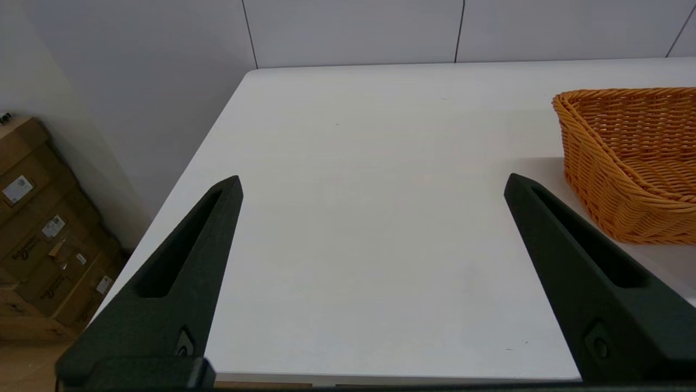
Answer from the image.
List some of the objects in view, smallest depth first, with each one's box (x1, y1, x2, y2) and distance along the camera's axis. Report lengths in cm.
- brown wicker basket: [552, 88, 696, 244], 44.3 cm
- brown cardboard box: [0, 117, 48, 174], 80.9 cm
- brown cardboard box: [0, 170, 76, 260], 82.8 cm
- brown cardboard box: [0, 144, 67, 224], 83.1 cm
- brown cardboard box: [15, 227, 117, 316], 93.1 cm
- brown cardboard box: [0, 316, 77, 340], 95.6 cm
- brown cardboard box: [0, 187, 99, 283], 98.7 cm
- brown cardboard box: [55, 253, 123, 334], 103.9 cm

